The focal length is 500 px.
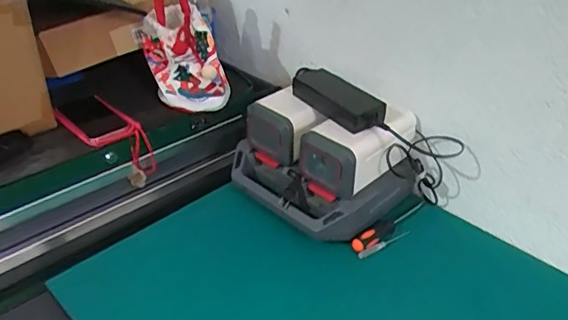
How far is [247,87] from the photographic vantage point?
1022 millimetres

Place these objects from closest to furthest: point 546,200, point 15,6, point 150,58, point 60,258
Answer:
point 15,6 < point 546,200 < point 60,258 < point 150,58

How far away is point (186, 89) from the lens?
934mm

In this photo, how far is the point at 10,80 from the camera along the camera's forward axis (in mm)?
775

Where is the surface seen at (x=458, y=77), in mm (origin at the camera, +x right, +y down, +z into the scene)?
(297, -141, 859)

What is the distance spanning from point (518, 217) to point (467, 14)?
342 millimetres

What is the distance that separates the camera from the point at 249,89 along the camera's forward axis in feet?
3.34

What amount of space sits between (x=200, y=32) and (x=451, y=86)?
1.476ft

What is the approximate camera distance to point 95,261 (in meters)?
0.82

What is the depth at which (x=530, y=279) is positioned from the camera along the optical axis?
2.685 ft

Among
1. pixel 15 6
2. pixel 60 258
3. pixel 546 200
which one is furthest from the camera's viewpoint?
pixel 60 258

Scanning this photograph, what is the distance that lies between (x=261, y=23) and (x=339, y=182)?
49.1 cm

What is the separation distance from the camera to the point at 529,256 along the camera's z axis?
0.84m

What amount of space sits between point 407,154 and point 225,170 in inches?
14.68

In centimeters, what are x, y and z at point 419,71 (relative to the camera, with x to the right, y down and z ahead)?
(24.5, -16.0, 91.5)

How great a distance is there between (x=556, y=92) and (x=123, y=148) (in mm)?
669

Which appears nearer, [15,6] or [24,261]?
[15,6]

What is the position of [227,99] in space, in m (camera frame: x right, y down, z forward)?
(-0.109, -0.115, 0.965)

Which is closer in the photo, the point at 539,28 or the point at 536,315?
the point at 539,28

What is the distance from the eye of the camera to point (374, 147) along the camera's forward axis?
0.81 metres

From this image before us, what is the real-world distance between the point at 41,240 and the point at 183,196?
0.27 m

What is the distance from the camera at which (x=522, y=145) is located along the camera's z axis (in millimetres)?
778

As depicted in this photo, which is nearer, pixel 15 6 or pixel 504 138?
pixel 15 6
